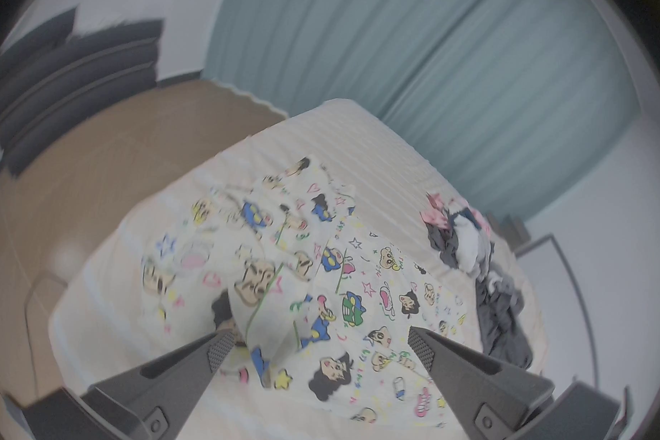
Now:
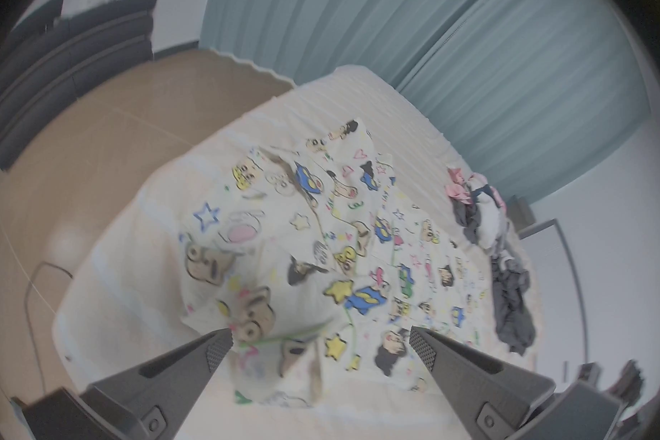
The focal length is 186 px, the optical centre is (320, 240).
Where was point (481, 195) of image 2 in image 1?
[458, 218]
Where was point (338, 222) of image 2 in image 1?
[281, 253]
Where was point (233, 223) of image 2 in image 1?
[186, 251]
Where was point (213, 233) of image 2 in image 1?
[169, 259]
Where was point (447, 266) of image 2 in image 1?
[409, 293]
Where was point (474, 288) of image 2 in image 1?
[451, 314]
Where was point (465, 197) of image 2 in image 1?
[442, 221]
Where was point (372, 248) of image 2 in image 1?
[314, 276]
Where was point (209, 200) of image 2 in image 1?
[170, 232]
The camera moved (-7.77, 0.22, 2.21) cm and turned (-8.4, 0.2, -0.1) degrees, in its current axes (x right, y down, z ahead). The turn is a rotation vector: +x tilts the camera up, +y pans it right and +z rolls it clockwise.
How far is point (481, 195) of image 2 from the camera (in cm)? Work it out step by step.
Match in image 1: (458, 218)
Lens distortion: too large to triangulate
Estimated depth ≈ 46.4 cm
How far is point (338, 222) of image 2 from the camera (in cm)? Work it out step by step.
Match in image 1: (281, 253)
Lens distortion: small
Corrected for the turn = (281, 253) rotated by (8.4, -0.2, 0.1) degrees = (280, 226)
Disparity in x = 280 - 338 = -58 px
Pixels from centre = 280 - 320 = -40 px
Depth = (focal length · move right - pixels from centre · move ahead) / disparity = (186 · (-7.77) - (-40) · 2.21) / (-58) = (-1445.22 - (-88.4)) / (-58) = -1356.82 / (-58) = 23.4 cm
